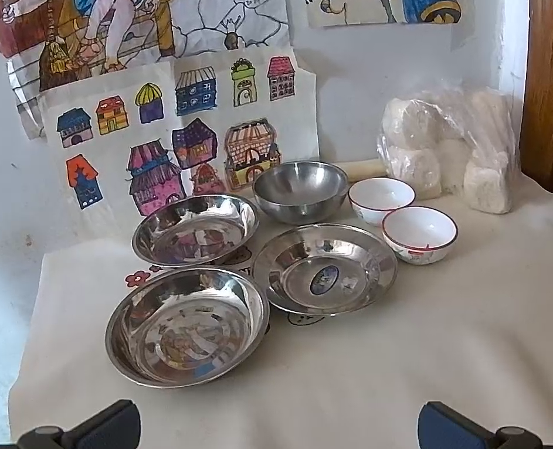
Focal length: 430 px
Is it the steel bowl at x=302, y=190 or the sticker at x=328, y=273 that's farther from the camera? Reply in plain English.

The steel bowl is further.

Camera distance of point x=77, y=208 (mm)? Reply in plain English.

Depth: 595 mm.

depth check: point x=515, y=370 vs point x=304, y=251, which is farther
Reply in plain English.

Point x=304, y=251 is the more distant one.

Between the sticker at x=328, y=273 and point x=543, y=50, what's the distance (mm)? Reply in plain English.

Around 483 mm, point to point.

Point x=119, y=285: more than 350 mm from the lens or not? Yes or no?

yes

